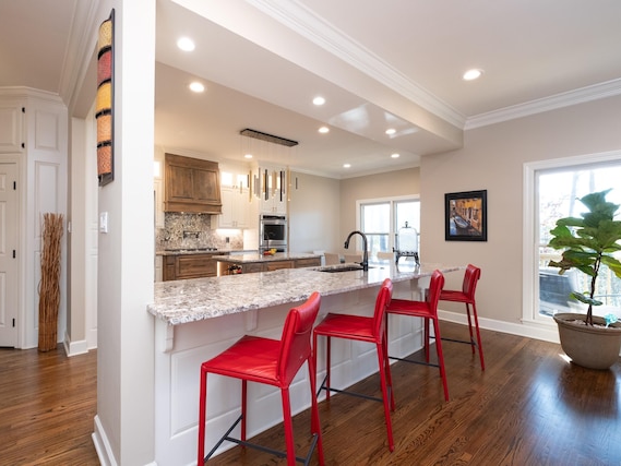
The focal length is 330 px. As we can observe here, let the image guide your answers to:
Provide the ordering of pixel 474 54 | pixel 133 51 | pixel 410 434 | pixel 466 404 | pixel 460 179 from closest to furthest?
pixel 133 51 < pixel 410 434 < pixel 466 404 < pixel 474 54 < pixel 460 179

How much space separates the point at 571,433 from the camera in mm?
2066

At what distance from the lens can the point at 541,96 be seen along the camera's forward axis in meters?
3.73

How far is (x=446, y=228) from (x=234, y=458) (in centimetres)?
391

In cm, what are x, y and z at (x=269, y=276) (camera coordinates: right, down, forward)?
(-32, 34, 250)

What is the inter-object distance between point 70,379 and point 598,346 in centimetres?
456

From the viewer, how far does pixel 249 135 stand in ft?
15.7

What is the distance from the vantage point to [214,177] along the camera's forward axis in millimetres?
6138

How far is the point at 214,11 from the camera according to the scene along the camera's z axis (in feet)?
6.08

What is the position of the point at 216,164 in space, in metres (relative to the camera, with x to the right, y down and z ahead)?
(-1.82, -1.33, 6.21)

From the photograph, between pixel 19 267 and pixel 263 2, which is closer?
pixel 263 2

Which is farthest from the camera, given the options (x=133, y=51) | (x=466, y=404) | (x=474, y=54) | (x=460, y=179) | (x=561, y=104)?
(x=460, y=179)

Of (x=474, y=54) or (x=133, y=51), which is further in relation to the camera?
(x=474, y=54)

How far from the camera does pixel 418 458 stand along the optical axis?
5.90 feet

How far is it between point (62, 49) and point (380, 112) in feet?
9.10

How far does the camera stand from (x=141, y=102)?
1.47m

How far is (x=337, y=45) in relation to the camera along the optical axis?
255 centimetres

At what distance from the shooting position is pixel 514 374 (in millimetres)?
2913

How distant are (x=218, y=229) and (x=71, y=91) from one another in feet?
12.1

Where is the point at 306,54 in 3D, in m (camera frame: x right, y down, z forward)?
(-0.04, -1.30, 2.37)

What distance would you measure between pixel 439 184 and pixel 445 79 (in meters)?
1.75

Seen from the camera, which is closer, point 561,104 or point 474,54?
point 474,54

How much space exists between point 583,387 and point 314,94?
10.6 ft
